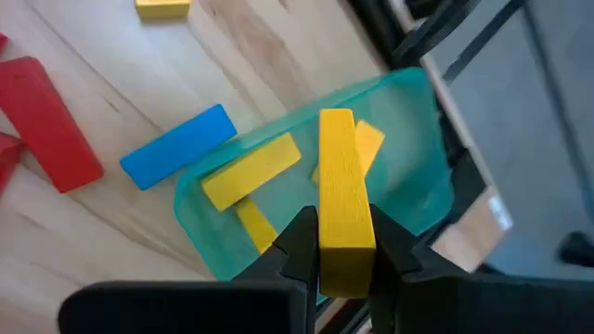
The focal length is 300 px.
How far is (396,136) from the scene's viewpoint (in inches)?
11.44

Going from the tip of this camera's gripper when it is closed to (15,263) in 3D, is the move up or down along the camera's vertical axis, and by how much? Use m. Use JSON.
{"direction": "down", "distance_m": 0.042}

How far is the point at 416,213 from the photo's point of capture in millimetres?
263

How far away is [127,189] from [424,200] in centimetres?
23.7

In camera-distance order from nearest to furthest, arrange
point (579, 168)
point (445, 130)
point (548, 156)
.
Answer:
point (445, 130)
point (548, 156)
point (579, 168)

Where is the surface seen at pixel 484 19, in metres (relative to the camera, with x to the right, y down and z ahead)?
(0.817, -0.674, 1.335)

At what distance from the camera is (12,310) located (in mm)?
197

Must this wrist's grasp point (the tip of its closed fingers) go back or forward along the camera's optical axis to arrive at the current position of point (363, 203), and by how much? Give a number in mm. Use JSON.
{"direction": "back", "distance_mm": 17}

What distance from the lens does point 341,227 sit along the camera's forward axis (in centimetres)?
8.5

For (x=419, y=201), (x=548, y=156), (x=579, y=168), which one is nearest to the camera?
(x=419, y=201)

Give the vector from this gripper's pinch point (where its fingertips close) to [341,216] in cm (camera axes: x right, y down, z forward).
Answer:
(0.1, -0.5, -2.1)

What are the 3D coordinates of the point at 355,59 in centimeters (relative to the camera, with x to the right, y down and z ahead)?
(4.5, -9.3, 25.6)

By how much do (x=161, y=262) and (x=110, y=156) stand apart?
8.8 centimetres

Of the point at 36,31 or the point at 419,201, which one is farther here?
the point at 419,201

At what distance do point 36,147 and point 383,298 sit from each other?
0.661ft

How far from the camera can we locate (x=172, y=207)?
0.733ft

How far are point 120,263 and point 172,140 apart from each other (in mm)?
101

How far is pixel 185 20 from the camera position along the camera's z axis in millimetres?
198

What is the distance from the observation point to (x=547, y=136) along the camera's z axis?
66.96 inches

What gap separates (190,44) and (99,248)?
0.155 metres

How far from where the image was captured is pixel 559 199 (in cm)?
191.5

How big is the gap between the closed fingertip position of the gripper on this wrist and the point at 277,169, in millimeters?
126

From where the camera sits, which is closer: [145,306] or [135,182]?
[145,306]

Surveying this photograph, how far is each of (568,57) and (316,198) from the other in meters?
2.079

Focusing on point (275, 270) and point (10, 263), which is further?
point (10, 263)

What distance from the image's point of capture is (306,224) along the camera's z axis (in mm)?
87

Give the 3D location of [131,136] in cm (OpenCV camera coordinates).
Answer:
(-11.5, -2.2, 20.1)
